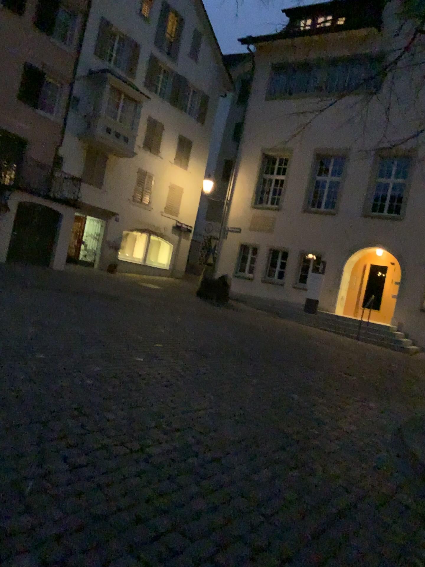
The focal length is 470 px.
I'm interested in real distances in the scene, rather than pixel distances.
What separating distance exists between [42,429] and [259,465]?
1.48m

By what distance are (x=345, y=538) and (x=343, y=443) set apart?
1.73m

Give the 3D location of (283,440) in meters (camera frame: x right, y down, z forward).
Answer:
(0.59, 1.34, 3.87)

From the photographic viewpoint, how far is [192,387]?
4953 mm

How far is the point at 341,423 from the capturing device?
15.8 feet

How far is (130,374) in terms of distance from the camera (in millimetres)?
4918

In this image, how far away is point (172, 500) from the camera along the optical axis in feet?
8.22

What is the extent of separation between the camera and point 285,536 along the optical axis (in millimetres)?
2391

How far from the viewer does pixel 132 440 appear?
10.6ft

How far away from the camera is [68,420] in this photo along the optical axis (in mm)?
3326

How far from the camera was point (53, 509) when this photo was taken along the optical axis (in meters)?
2.20

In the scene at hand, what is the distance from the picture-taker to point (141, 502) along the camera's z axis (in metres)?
2.42

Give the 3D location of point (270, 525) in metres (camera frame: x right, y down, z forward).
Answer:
(0.31, 1.30, 2.47)

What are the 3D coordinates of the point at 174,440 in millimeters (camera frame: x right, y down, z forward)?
(-265, 1175, 3381)
